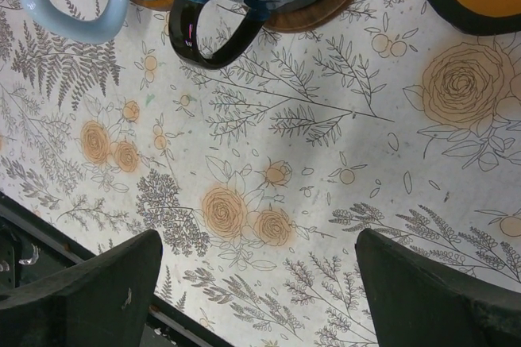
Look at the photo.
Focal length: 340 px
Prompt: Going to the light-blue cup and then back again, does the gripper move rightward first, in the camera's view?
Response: No

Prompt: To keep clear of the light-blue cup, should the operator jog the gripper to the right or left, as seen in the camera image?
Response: Right

